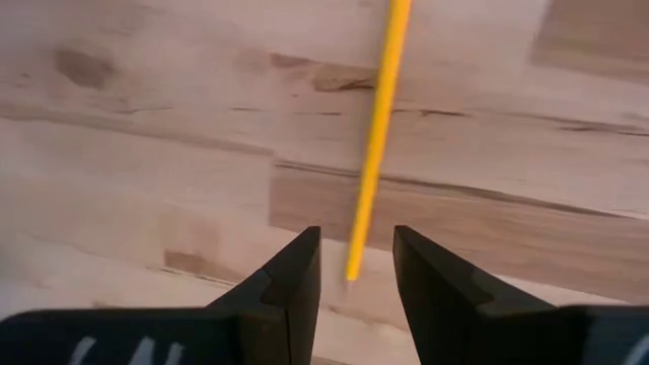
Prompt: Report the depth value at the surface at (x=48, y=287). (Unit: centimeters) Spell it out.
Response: Twenty-three centimetres

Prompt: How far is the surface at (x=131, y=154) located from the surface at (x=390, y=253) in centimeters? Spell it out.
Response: Fifteen centimetres

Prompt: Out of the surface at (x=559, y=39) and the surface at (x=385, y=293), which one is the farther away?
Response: The surface at (x=385, y=293)

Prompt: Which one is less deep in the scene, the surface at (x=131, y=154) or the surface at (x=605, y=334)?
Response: The surface at (x=605, y=334)

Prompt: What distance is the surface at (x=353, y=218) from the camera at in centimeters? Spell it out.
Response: Seventeen centimetres

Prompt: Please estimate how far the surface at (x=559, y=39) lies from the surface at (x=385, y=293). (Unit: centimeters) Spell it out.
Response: Fifteen centimetres

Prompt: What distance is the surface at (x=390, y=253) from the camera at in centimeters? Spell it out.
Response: Eighteen centimetres

